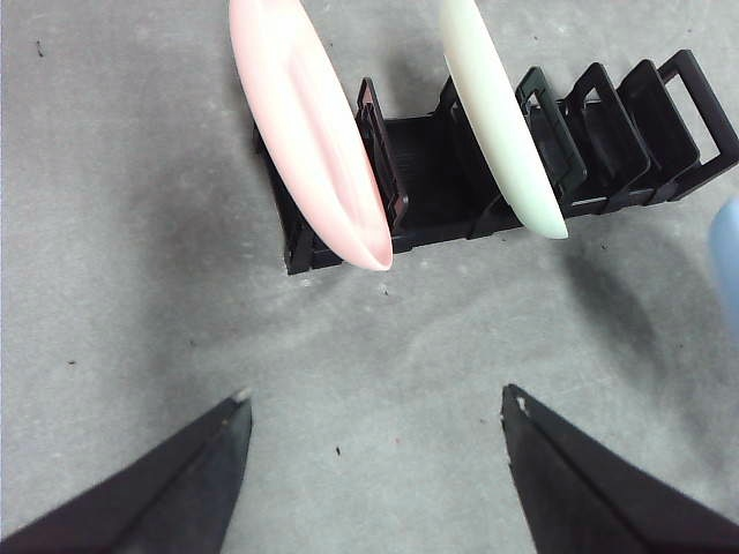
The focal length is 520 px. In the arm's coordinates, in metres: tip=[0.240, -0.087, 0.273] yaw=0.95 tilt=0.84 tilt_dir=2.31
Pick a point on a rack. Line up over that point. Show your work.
Rack: at (427, 151)
Going straight down, the gripper lands at: (292, 488)
Gap right in the picture ≈ 0.096 m
Gap up in the picture ≈ 0.271 m
Picture right, in the arm's axes = (cos(yaw), sin(yaw)) = (cos(0.95), sin(0.95)) = (0.582, 0.813)
Picture up, in the arm's axes = (-sin(yaw), cos(yaw)) = (-0.813, 0.582)
Move = gap right × picture right + gap up × picture up = 0.096 × (0.582, 0.813) + 0.271 × (-0.813, 0.582) = (-0.164, 0.236) m
New position = tip + move = (0.240, -0.087) + (-0.164, 0.236) = (0.076, 0.149) m
Length of the move = √((-0.164)² + 0.236²) = 0.287 m
Lined up to begin with (within 0.02 m)? 0.287 ≥ 0.02, so no
